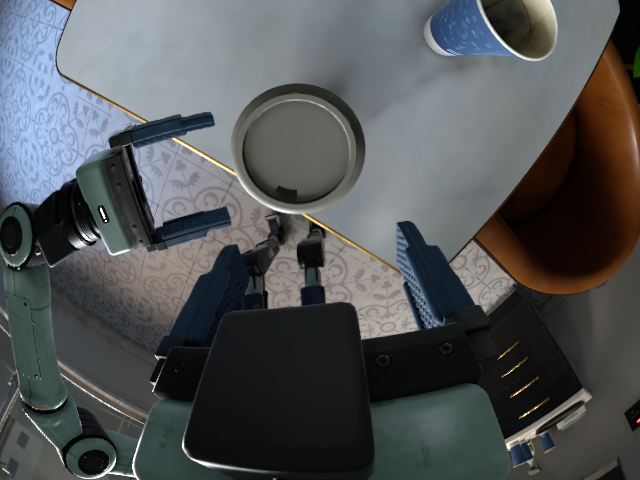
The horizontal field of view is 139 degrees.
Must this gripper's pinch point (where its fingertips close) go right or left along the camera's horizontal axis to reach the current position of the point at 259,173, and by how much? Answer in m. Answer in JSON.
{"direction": "left", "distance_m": 0.040}

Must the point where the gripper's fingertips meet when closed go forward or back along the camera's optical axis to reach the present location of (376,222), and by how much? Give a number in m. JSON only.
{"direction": "forward", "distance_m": 0.215}

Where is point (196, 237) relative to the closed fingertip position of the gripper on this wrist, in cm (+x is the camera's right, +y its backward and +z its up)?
(-12.6, -9.1, 1.0)

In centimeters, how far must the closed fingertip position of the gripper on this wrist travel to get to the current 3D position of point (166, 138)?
16.1

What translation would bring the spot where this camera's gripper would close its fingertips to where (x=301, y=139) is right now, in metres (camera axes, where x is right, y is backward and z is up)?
(-0.011, -0.004, 0.073)

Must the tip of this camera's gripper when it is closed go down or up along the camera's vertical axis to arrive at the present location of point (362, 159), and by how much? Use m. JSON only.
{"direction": "up", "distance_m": 0.062}

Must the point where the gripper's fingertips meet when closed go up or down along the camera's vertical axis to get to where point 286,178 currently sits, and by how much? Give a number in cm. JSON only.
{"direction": "up", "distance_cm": 5.0}

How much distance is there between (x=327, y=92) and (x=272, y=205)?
0.088 meters

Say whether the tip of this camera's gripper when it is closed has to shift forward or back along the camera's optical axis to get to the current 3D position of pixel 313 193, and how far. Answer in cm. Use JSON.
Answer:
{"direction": "forward", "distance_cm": 2.3}

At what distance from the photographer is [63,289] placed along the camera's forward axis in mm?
1523

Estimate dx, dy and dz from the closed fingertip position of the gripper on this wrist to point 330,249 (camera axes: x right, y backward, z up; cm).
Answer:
(5.2, -112.8, -3.9)

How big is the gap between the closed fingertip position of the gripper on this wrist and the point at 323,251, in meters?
0.653

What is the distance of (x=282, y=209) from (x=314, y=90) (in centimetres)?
8.7

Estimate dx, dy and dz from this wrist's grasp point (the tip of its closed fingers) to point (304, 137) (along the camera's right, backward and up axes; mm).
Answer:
(-9, -3, 74)

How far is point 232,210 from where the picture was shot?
1178 mm

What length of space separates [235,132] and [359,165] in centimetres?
8.7

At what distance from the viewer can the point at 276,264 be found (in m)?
1.333

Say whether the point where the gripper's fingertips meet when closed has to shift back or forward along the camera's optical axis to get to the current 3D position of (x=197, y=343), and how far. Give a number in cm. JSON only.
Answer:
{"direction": "back", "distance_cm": 6.6}

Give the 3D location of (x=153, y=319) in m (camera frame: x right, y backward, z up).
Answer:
(-1.225, -1.606, -0.585)

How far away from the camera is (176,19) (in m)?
0.219
